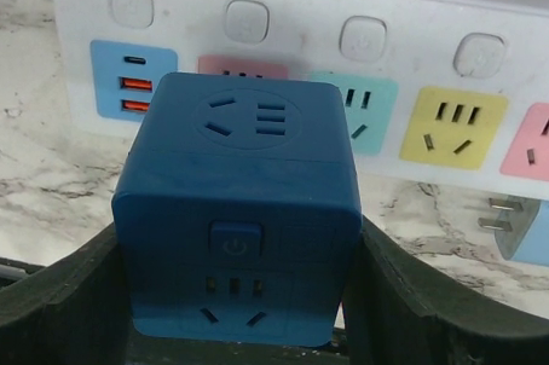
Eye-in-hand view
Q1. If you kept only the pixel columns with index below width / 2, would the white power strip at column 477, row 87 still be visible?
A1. no

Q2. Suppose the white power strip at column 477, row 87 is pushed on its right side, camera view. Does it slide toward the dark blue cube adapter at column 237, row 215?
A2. yes

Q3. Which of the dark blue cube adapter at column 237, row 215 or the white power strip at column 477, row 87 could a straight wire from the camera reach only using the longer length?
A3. the white power strip

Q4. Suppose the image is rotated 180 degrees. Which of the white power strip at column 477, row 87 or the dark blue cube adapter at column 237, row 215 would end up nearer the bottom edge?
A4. the white power strip

